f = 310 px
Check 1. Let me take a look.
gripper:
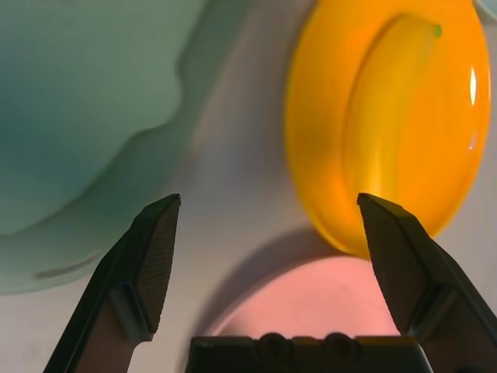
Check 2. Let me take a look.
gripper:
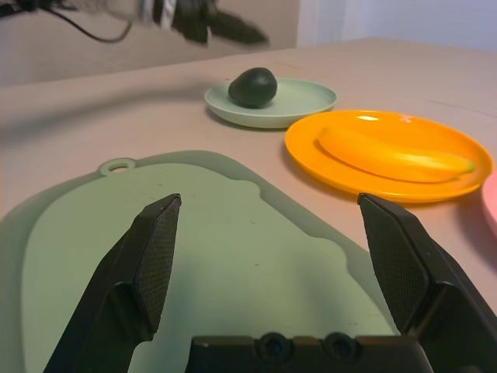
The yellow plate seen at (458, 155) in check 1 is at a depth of 25 cm.
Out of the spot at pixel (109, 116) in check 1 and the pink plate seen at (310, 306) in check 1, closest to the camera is the spot at pixel (109, 116) in check 1.
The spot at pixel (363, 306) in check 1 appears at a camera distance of 23 cm.
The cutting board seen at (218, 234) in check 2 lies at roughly 22 cm from the camera.
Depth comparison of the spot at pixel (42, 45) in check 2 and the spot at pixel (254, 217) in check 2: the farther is the spot at pixel (42, 45) in check 2.
